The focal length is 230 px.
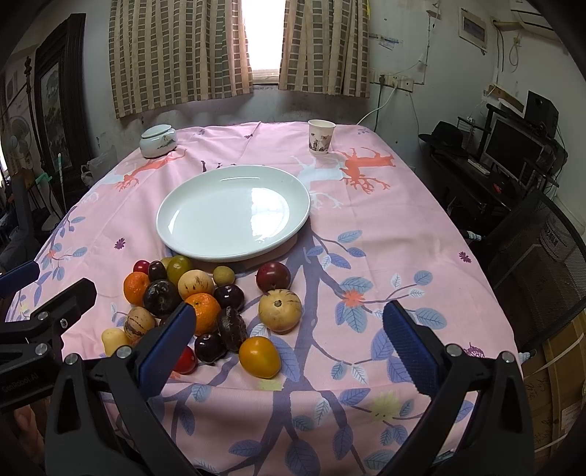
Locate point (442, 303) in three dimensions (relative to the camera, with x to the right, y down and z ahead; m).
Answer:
(0.198, 0.084, 0.237)

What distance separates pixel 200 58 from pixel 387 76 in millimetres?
1010

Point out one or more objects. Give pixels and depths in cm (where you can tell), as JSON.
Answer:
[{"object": "plate", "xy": [234, 211], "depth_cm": 37.7}, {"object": "yellow-orange tomato", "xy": [259, 357], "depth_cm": 18.0}, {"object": "monitor", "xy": [513, 147]}, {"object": "mesh chair", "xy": [542, 256]}]

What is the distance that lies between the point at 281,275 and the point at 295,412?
146mm

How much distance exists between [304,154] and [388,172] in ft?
0.712

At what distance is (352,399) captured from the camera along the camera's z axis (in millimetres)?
155

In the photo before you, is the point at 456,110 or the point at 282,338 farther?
the point at 456,110

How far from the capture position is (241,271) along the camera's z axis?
291 mm

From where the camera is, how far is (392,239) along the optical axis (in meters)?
0.326

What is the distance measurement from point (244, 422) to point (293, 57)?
1271 mm

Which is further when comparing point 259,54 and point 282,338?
point 259,54

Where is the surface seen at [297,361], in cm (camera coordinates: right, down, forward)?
(0.7, 12.4, 20.5)

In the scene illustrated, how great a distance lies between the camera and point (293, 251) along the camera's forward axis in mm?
319

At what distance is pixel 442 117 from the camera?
1.044m

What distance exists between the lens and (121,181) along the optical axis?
0.496m

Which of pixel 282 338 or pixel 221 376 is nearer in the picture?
pixel 221 376

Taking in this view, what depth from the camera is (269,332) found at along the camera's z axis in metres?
0.231

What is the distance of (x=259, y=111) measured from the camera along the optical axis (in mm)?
1133
